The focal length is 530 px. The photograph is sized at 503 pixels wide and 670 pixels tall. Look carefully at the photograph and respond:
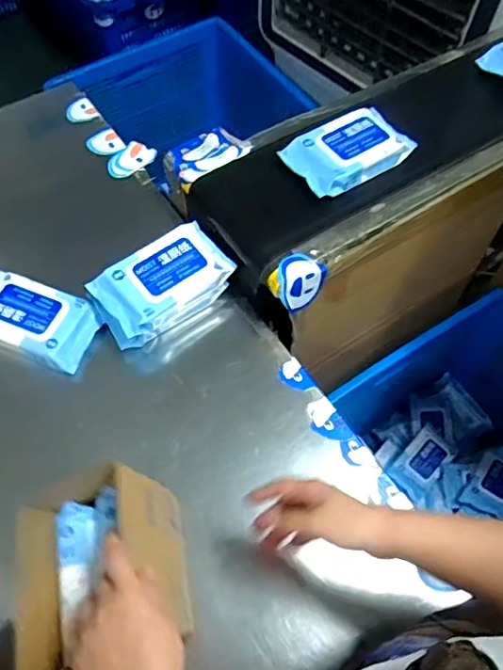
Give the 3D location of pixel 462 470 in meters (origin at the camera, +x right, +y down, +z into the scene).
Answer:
(0.499, 0.321, 1.248)

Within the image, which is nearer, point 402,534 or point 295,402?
point 402,534

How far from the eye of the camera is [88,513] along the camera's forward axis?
0.55 m

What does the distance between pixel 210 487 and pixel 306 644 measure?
20.9 centimetres

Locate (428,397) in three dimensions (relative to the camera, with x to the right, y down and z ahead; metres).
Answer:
(0.458, 0.162, 1.371)

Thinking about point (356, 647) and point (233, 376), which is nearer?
point (356, 647)

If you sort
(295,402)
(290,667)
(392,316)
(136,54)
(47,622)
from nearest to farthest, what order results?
(47,622) → (290,667) → (295,402) → (392,316) → (136,54)

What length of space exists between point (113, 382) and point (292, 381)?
25.0 cm

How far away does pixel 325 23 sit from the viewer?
4.390ft

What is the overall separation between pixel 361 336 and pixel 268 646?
0.64 metres

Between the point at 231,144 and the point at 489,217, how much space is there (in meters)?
0.52

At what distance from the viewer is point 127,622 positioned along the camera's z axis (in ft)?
1.37

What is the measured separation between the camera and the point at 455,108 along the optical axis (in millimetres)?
920

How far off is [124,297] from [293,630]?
45.9 cm

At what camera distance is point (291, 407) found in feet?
2.38

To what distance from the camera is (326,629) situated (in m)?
0.59

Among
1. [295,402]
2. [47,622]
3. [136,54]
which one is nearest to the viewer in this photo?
[47,622]

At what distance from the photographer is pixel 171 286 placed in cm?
71.8

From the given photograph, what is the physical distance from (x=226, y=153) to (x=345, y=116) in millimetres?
187

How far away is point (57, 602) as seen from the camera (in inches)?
20.14

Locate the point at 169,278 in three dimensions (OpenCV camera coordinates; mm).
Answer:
(-113, -78, 723)

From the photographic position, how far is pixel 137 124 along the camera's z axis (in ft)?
5.17

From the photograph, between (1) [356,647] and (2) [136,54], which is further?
(2) [136,54]
